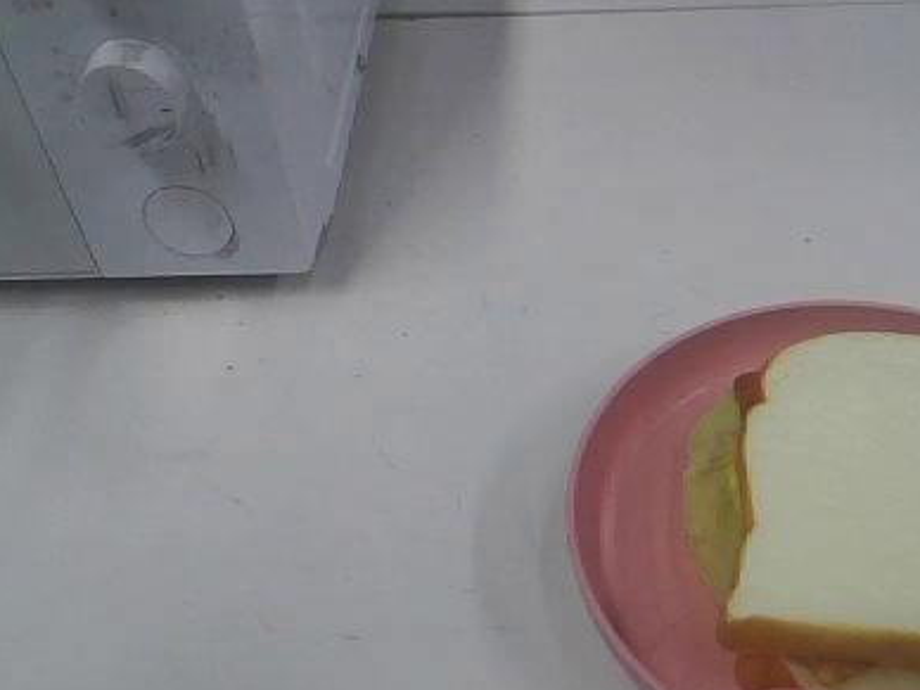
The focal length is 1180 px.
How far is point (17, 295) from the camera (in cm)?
54.0
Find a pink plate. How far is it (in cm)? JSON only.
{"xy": [643, 593], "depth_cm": 41.6}
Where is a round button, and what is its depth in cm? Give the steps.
Pixel: (186, 221)
Opposite edges: (145, 220), (231, 220)
Apparent size = 231 - 145 = 86 px
Actual size ≈ 3.5 cm
Depth = focal length · actual size / apparent size = 1180 · 3.5 / 86 = 48.0 cm
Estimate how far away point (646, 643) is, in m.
0.404
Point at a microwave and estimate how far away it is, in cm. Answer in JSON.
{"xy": [43, 126], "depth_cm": 46.2}
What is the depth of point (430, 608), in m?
0.423
